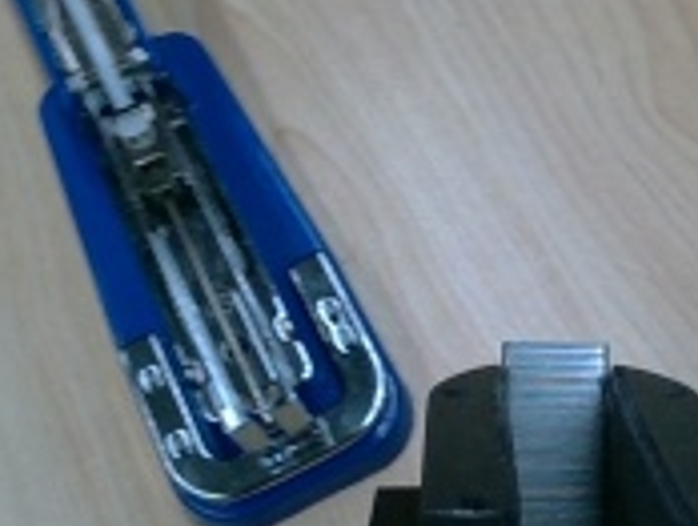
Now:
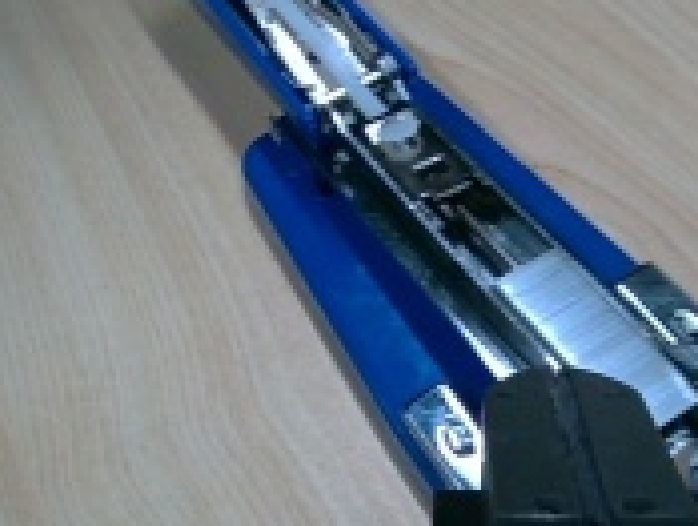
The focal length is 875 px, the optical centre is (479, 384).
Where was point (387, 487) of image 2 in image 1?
[118, 396]
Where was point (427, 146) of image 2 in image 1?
[155, 141]
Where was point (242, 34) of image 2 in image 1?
[27, 1]
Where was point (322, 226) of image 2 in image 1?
[92, 179]
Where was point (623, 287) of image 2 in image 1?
[294, 270]
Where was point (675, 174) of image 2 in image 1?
[393, 153]
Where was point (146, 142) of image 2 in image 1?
out of view
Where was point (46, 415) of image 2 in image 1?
out of view
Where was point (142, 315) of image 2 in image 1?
out of view
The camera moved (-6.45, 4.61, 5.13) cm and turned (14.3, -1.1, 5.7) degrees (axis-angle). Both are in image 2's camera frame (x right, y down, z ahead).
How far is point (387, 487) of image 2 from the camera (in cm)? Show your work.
Match in image 1: (118, 396)
Lens distortion: small
With the camera's turn undone = (118, 396) rotated by (-14.3, 1.1, -5.7) degrees = (138, 655)
Disparity in x = 138 - 387 = -249 px
Pixels from centre = 138 - 479 = -341 px
Depth = (focal length · move right - pixels from centre · move ahead) / disparity = (875 · (-6.45) - (-341) · 5.13) / (-249) = (-5643.75 - (-1749.33)) / (-249) = -3894.42 / (-249) = 15.6 cm
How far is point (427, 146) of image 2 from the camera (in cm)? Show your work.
Match in image 1: (155, 141)
Lens distortion: small
With the camera's turn undone = (155, 141) rotated by (-14.3, 1.1, -5.7) degrees = (173, 397)
Disparity in x = 173 - 427 = -254 px
Pixels from centre = 173 - 479 = -306 px
Depth = (focal length · move right - pixels from centre · move ahead) / disparity = (875 · (-6.45) - (-306) · 5.13) / (-254) = (-5643.75 - (-1569.78)) / (-254) = -4073.97 / (-254) = 16.0 cm
